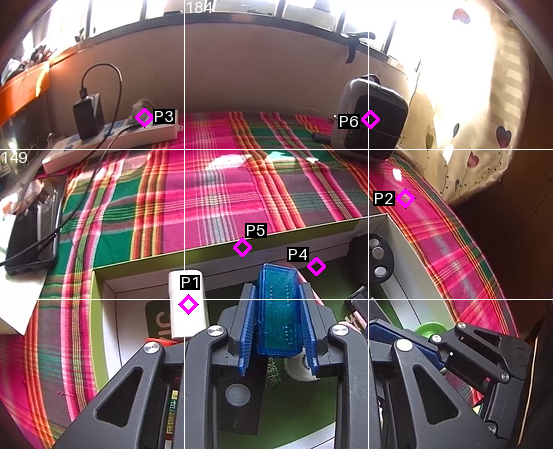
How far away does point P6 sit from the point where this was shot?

26.0 centimeters

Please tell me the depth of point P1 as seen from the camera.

10.2 centimeters

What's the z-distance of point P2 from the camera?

28.4 centimeters

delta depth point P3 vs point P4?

8.0 centimeters

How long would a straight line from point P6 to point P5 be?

27.2 centimeters

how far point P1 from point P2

32.0 centimeters

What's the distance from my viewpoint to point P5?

13.6 centimeters

